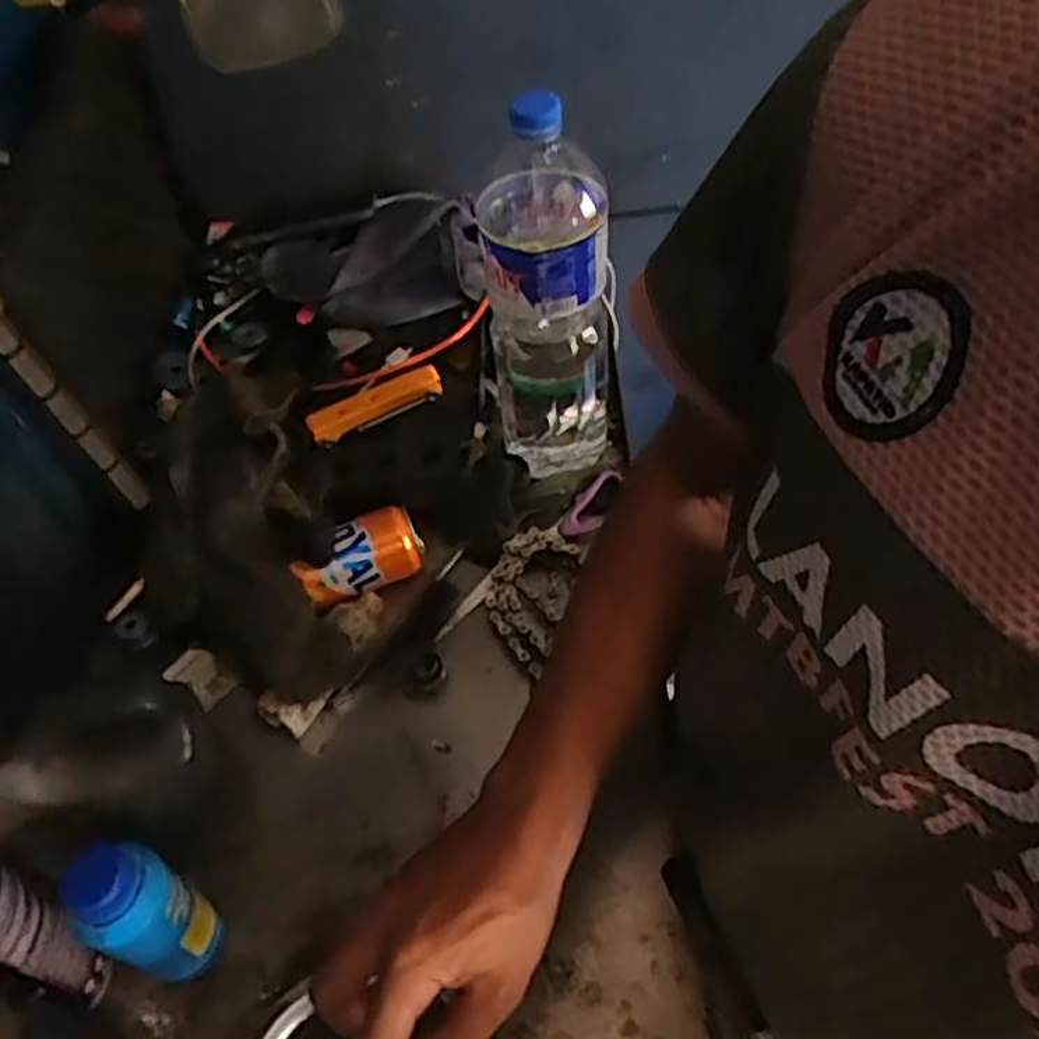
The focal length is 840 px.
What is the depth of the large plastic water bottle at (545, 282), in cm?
62.6
